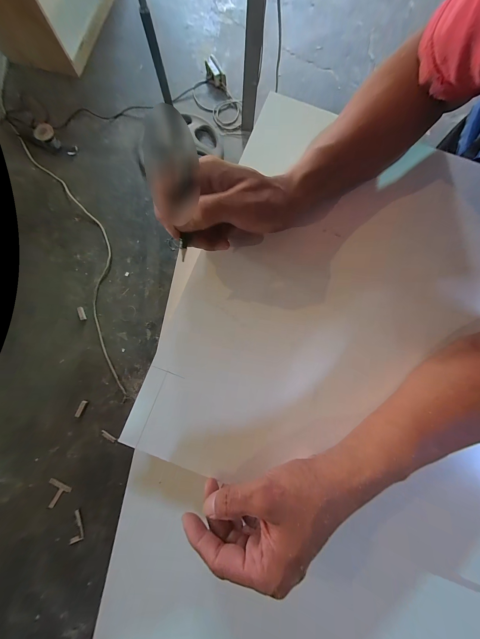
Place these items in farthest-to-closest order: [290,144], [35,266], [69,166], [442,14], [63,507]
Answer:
1. [69,166]
2. [35,266]
3. [63,507]
4. [290,144]
5. [442,14]

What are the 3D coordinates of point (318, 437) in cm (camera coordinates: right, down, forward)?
(8.4, 12.5, 22.6)

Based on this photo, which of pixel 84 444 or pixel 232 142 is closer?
pixel 84 444

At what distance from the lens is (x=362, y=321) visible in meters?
0.244

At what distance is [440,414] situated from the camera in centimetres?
18.2

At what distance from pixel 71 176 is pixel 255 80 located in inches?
43.22

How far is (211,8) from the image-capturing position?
1399 mm

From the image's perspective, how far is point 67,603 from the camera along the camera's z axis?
2.696 ft

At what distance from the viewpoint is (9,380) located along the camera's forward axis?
93.3 cm

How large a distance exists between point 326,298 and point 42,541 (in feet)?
4.754

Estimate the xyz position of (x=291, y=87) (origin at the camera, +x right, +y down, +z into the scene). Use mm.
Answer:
(312, -1404, 1285)

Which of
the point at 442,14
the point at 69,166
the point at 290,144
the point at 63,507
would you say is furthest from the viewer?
the point at 69,166

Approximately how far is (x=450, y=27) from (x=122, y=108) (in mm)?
1756

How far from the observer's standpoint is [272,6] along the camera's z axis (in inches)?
38.89

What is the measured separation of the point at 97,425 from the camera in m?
0.983

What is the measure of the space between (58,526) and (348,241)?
1.458 metres

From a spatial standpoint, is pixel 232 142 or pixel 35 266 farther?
pixel 232 142

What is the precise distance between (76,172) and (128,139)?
34.6cm

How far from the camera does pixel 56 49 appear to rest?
45.62 inches

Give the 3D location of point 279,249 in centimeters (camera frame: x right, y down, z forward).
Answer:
(4.7, -8.4, 25.8)

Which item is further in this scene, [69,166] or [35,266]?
[69,166]

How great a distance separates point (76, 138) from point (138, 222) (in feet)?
2.042

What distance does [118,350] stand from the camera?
104.7 cm
